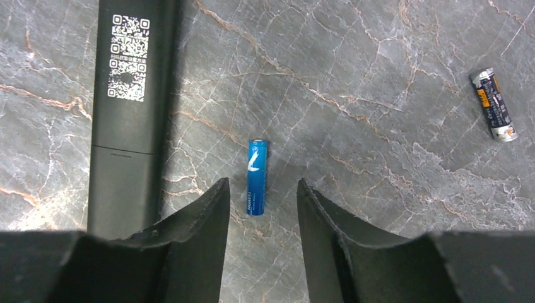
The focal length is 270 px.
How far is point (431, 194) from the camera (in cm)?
16.1
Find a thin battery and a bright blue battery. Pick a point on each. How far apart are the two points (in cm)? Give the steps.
Thin battery: pixel (482, 77), depth: about 14.3 cm
Bright blue battery: pixel (257, 165), depth: about 15.2 cm
Difference in the image plane: about 12.9 cm
Depth difference = 15.2 - 14.3 = 0.9 cm
Total distance = sqrt(difference in the image plane^2 + depth difference^2) = sqrt(12.9^2 + 0.9^2) = 12.9 cm
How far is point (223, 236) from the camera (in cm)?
11.5
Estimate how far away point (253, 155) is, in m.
0.15
